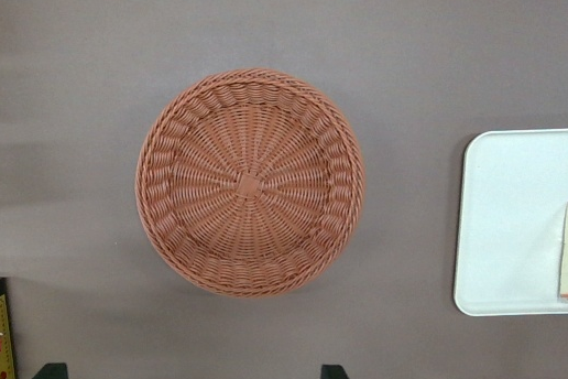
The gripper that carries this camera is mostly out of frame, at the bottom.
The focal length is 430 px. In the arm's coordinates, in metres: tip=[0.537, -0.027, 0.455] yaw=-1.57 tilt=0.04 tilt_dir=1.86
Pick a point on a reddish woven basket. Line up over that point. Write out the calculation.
Reddish woven basket: pixel (250, 173)
Spot straight below the gripper: (229, 216)
Error right in the image ≈ 0.028 m
Error up in the image ≈ 0.058 m
Image right, in the arm's axes = (cos(yaw), sin(yaw)) = (cos(-1.57), sin(-1.57)) = (0.001, -1.000)
Image up, in the arm's axes = (-sin(yaw), cos(yaw)) = (1.000, 0.001)
Move = error right × image right + error up × image up = 0.028 × (0.001, -1.000) + 0.058 × (1.000, 0.001) = (0.058, -0.028) m
Goal = tip + move = (0.537, -0.027) + (0.058, -0.028) = (0.595, -0.055) m
Length of the move = √(0.058² + (-0.028)²) = 0.064 m
Lined up before moving (within 0.02 m)? 0.064 ≥ 0.02, so no
